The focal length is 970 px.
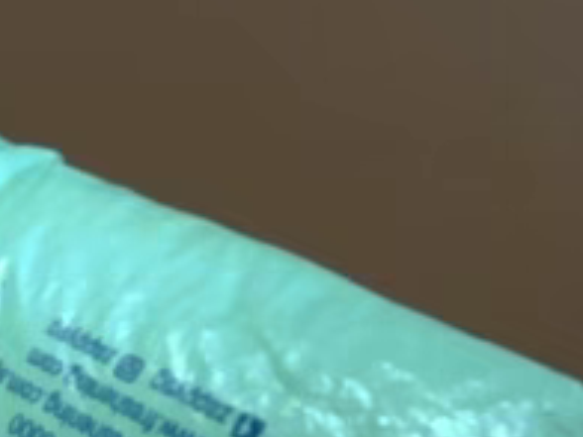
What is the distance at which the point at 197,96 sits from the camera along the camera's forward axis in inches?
13.81

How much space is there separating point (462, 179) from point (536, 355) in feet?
0.308

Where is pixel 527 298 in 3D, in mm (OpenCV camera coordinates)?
(92, 33, 412)

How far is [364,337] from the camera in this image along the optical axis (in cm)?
7.3

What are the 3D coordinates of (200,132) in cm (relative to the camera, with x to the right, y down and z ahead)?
(-3.5, -3.2, 35.8)

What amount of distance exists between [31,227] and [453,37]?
0.293 metres

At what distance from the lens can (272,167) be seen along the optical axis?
36.9 cm

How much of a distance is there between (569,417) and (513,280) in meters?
0.340

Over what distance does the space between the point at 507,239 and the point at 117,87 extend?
0.163 meters

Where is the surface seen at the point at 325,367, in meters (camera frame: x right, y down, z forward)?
(0.002, 0.011, 0.070)

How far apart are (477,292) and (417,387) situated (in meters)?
0.345

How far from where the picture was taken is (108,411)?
2.58 inches

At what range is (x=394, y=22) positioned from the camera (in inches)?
13.62

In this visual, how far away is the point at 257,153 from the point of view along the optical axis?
1.197 ft

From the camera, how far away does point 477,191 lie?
0.384 meters

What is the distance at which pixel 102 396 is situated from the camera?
0.216ft

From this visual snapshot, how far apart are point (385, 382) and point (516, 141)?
12.44 inches

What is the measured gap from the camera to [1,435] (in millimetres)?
66
